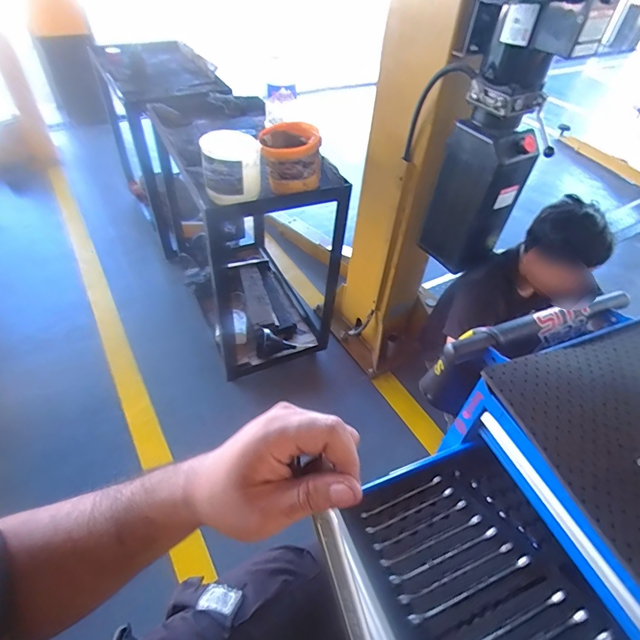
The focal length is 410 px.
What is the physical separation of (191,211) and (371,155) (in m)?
1.254

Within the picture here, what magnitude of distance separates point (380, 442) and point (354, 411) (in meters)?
0.178

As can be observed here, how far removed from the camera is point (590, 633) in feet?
1.763

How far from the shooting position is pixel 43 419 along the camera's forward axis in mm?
1587

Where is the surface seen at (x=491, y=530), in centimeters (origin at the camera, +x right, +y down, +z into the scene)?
(26.1, 32.0, 61.9)

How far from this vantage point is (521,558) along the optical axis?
0.593 m

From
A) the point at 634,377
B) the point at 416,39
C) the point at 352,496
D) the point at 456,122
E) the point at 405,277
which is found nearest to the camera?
the point at 352,496

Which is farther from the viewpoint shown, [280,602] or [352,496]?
[280,602]

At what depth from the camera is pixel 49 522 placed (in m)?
0.317

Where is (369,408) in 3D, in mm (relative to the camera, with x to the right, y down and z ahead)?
(223, 400, 1841)

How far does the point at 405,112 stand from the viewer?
4.780ft

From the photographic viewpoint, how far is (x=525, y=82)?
1.027 meters

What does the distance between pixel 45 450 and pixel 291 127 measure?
4.968ft

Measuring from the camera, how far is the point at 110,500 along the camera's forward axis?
12.03 inches

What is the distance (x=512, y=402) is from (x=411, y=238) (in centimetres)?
106.8

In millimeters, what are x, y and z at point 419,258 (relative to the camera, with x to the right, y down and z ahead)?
(400, -245, 1635)

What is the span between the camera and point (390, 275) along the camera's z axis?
65.93 inches

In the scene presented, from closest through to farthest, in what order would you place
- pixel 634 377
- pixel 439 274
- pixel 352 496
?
pixel 352 496, pixel 634 377, pixel 439 274

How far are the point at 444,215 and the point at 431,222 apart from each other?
0.166ft

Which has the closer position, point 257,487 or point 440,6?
point 257,487

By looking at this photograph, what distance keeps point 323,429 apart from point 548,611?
552 millimetres

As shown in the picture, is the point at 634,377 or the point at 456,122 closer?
the point at 634,377

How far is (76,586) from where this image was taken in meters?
0.307
